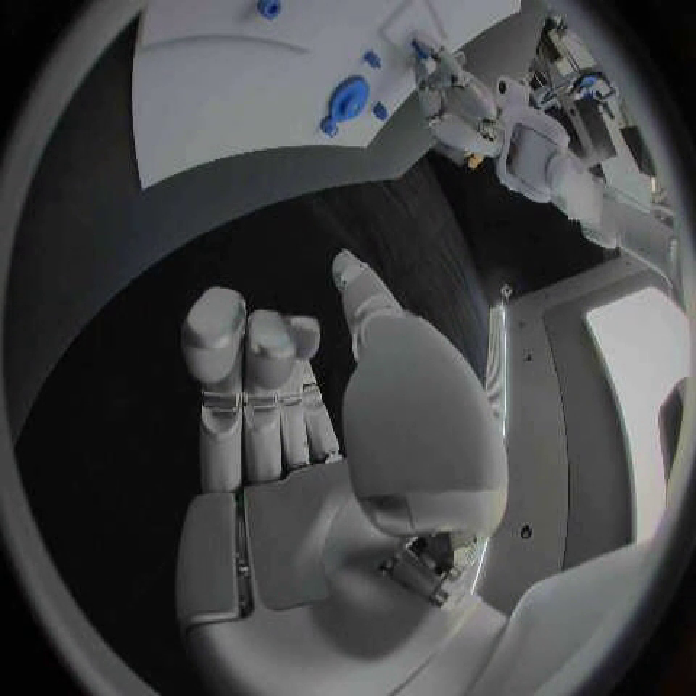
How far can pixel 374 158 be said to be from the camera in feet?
1.316

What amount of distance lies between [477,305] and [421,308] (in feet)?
4.694

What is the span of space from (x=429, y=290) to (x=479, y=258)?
1.698 metres

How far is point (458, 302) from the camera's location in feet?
5.467

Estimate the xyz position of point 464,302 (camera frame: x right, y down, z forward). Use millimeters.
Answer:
(1256, -368, 1771)

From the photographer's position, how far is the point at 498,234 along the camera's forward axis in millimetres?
1986

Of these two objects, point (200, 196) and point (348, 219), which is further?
point (348, 219)

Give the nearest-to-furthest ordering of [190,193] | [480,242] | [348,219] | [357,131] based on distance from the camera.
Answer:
[190,193], [357,131], [348,219], [480,242]

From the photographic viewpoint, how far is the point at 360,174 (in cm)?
43.9

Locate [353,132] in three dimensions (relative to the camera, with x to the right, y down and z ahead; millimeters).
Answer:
(17, -292, 257)

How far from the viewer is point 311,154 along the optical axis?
0.257m

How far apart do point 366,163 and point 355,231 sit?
0.559 m

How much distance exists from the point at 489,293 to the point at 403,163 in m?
2.669

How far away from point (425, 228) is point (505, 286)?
184.1cm

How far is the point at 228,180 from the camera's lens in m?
0.188

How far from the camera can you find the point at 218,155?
14.1 cm

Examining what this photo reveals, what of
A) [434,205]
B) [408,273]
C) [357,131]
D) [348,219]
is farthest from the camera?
[434,205]

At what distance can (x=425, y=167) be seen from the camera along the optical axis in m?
1.734

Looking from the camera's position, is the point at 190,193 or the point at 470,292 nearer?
the point at 190,193

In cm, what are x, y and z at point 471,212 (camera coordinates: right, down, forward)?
(171.8, -143.5, 204.0)

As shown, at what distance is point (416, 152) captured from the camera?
51.1cm

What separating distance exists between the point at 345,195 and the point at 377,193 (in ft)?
1.002

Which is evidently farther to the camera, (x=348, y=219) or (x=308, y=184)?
(x=348, y=219)
